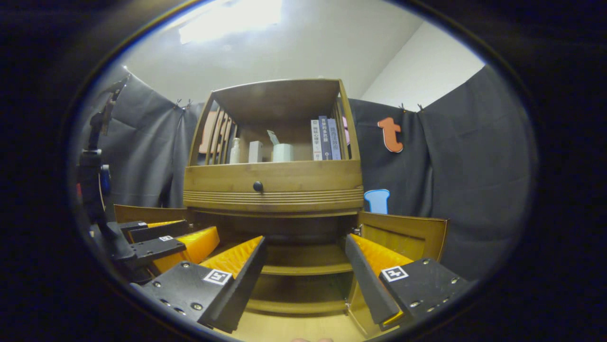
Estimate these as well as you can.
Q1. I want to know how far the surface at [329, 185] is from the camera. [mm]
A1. The depth is 356 millimetres.

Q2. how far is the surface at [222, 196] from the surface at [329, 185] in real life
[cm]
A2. It's about 27.4 centimetres.

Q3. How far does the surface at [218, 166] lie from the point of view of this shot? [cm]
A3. Estimated at 37.3 centimetres.

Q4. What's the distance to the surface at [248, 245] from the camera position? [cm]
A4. That's 11.1 centimetres.

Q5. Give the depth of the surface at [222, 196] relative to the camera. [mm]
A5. 351 millimetres, roughly.

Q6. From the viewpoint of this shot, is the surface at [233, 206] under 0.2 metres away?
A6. no

